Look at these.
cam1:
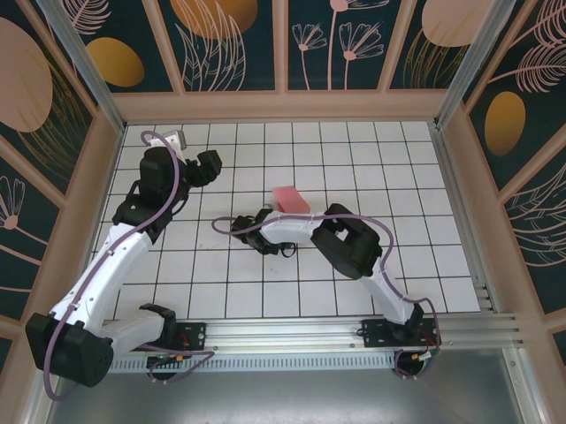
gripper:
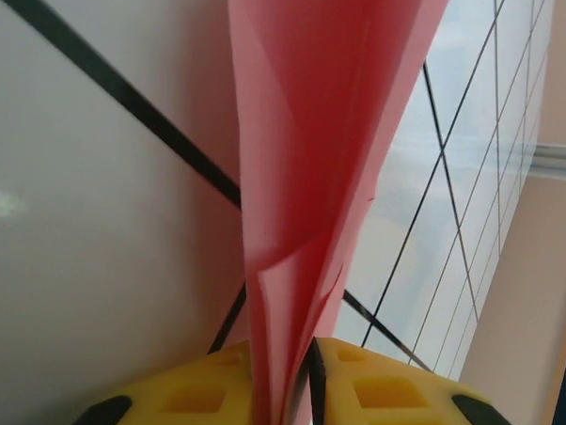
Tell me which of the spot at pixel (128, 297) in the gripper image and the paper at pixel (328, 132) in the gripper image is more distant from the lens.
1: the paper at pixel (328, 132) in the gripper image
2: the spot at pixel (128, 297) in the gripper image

1: the paper at pixel (328, 132) in the gripper image

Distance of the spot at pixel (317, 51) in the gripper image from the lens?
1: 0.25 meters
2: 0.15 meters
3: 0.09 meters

3: 0.09 meters

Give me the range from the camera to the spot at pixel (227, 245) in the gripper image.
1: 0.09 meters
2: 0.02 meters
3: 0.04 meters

1: 0.09 meters

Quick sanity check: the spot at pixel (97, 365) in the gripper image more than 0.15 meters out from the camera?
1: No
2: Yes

1: No

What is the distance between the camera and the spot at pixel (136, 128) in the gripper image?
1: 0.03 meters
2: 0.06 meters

2: 0.06 meters

